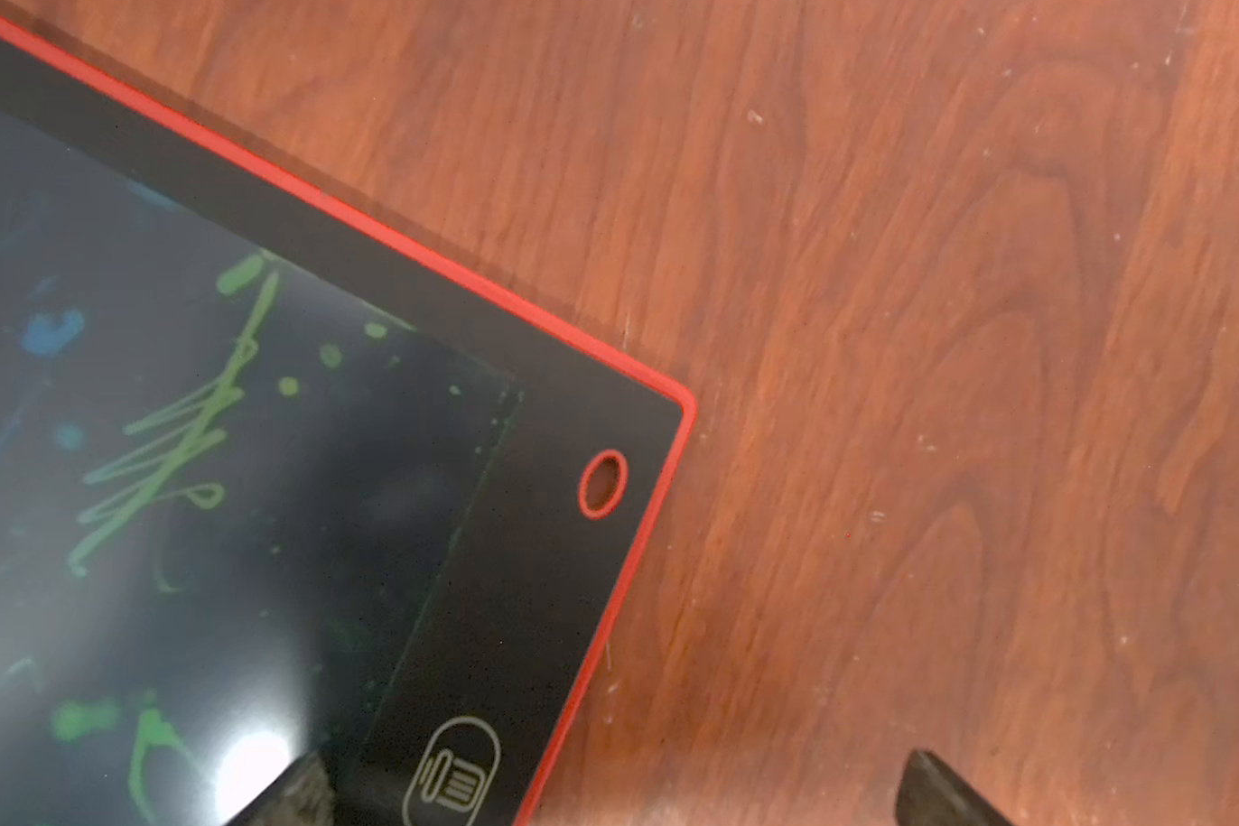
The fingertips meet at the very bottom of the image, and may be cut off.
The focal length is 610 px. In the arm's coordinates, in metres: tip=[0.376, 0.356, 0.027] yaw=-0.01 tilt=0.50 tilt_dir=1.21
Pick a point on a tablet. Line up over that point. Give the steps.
Tablet: at (223, 495)
Spot straight below the gripper: (618, 760)
Error right in the image ≈ -0.062 m
Error up in the image ≈ 0.043 m
Image right, in the arm's axes = (cos(yaw), sin(yaw)) = (cos(-0.01), sin(-0.01)) = (1.000, -0.010)
Image up, in the arm's axes = (-sin(yaw), cos(yaw)) = (0.010, 1.000)
Move = error right × image right + error up × image up = -0.062 × (1.000, -0.010) + 0.043 × (0.010, 1.000) = (-0.062, 0.044) m
New position = tip + move = (0.376, 0.356) + (-0.062, 0.044) = (0.314, 0.400) m
Distance to move = √((-0.062)² + 0.044²) = 0.076 m
Already lined up (within 0.02 m)? 0.076 ≥ 0.02, so no
